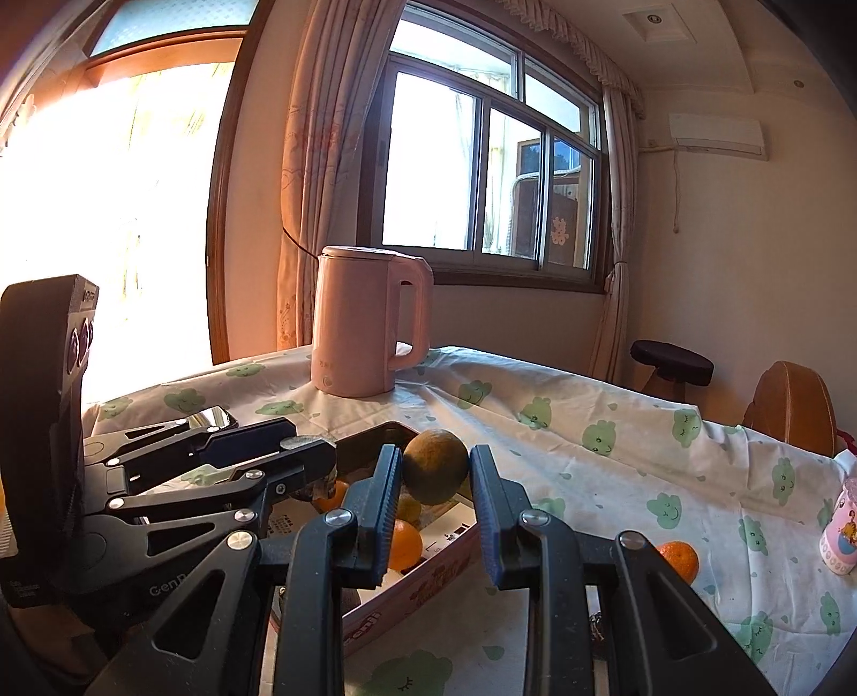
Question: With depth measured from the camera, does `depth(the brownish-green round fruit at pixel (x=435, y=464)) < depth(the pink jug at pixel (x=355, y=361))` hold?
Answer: yes

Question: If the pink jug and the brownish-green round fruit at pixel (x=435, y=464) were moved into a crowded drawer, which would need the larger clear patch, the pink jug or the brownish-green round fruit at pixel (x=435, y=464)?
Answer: the pink jug

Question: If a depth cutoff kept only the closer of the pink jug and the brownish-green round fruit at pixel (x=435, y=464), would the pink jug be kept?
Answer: no

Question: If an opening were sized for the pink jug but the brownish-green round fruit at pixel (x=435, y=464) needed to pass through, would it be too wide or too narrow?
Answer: too wide

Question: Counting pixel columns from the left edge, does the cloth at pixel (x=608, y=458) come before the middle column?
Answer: no

